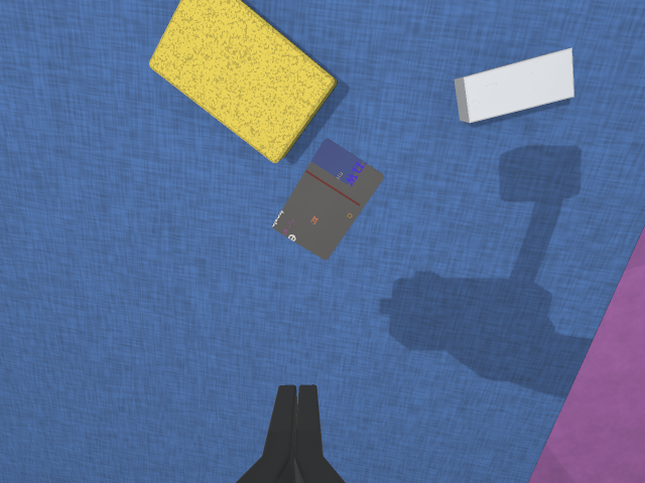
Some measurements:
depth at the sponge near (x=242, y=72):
25 centimetres
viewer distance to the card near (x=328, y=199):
30 centimetres
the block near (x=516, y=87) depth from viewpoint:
24 centimetres
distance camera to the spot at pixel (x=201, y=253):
34 centimetres
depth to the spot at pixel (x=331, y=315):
34 centimetres
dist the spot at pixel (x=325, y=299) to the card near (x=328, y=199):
9 centimetres
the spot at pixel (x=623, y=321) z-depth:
132 centimetres
